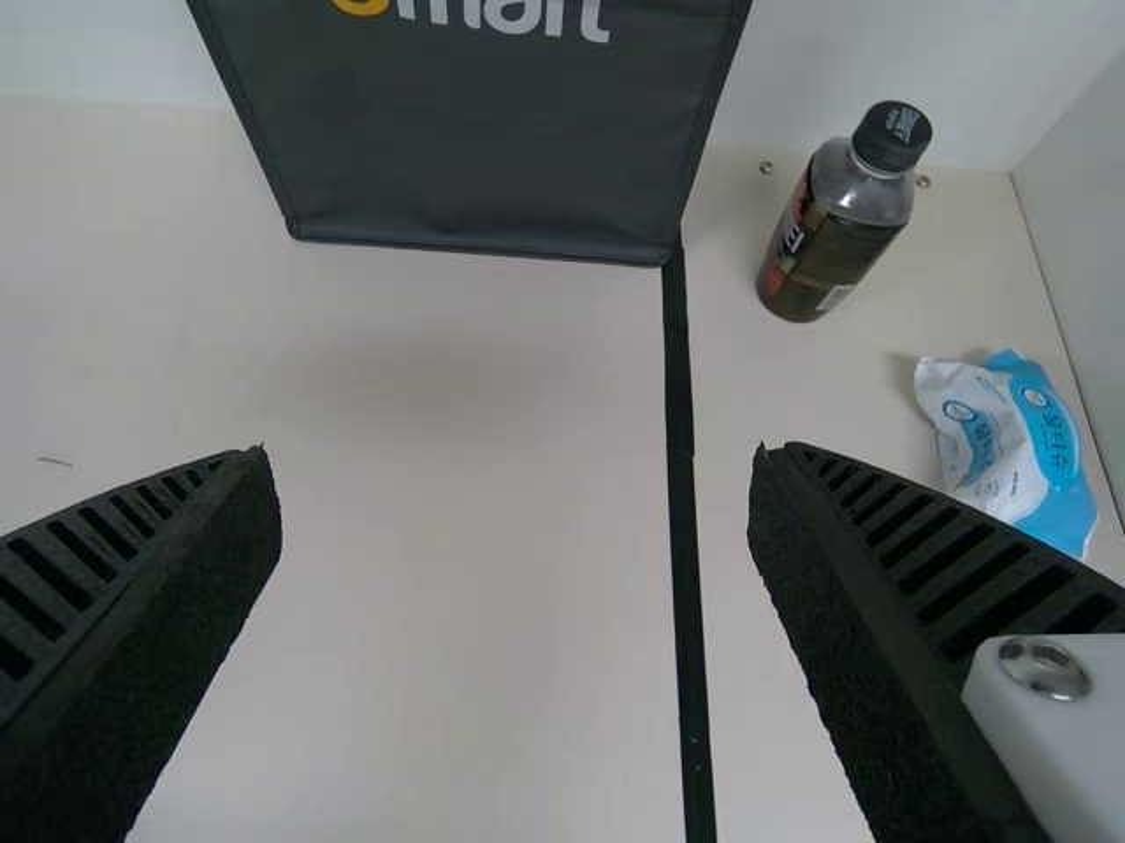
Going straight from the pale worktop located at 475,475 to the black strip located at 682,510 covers 5.5in.
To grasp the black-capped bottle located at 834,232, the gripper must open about 2.7in.
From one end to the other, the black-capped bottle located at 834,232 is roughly 6.5in.
